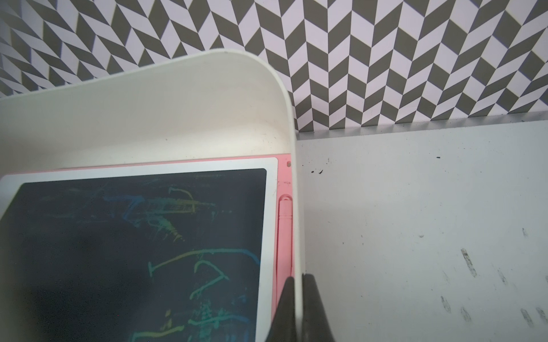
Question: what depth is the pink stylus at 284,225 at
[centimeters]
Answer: From the lens, the pink stylus at 284,225 is about 11.8 centimeters away.

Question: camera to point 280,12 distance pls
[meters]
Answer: The camera sees point 280,12 at a depth of 0.213 meters.

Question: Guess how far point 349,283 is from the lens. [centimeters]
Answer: Measured from the camera, point 349,283 is 17.9 centimeters away.

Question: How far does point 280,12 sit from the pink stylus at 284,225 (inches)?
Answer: The pink stylus at 284,225 and point 280,12 are 8.7 inches apart.

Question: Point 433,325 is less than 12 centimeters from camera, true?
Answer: no

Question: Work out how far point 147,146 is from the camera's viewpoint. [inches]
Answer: Seen from the camera, point 147,146 lies at a depth of 6.6 inches.

